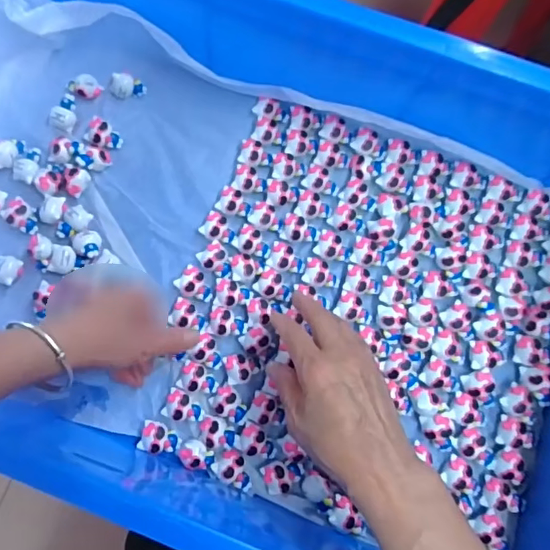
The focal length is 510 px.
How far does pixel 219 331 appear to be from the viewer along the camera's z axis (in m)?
0.45

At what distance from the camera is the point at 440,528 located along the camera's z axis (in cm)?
30.2

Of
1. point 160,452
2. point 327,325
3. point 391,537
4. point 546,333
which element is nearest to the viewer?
point 391,537

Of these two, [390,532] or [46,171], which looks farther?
[46,171]

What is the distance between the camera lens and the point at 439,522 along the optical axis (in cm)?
30.5

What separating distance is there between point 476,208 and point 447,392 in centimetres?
17.6

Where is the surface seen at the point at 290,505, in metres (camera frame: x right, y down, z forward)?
(0.010, 0.190, 0.432)

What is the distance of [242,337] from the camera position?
0.46m

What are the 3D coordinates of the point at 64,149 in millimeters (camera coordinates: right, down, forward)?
(-202, -120, 464)

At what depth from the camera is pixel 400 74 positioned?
22.40 inches

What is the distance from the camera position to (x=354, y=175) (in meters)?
0.50

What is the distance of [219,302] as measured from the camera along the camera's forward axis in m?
0.46

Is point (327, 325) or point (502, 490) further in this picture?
point (502, 490)

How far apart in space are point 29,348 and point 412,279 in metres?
0.33

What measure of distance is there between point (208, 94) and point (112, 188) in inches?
5.27

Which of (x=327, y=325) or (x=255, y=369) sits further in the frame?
(x=255, y=369)

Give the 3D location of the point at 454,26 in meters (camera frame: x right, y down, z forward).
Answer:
(0.256, -0.365, 0.762)

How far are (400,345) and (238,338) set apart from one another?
144 millimetres

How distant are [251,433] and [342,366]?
5.03 inches

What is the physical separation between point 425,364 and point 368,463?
169 millimetres

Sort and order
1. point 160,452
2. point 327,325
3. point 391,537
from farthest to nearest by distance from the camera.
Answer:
point 160,452 → point 327,325 → point 391,537

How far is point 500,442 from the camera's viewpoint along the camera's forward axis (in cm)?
46.5

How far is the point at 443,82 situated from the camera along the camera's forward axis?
0.57 meters
